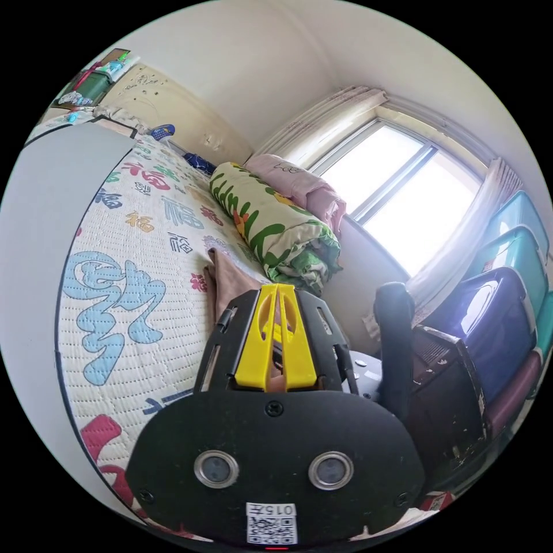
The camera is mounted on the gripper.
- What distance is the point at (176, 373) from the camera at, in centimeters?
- 16.7 centimeters
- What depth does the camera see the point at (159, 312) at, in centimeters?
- 21.0 centimeters
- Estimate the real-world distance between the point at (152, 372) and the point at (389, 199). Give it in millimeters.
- 1970 millimeters
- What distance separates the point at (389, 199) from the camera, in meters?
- 1.296 meters
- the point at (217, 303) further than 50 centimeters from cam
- No
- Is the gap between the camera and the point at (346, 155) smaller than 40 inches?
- No
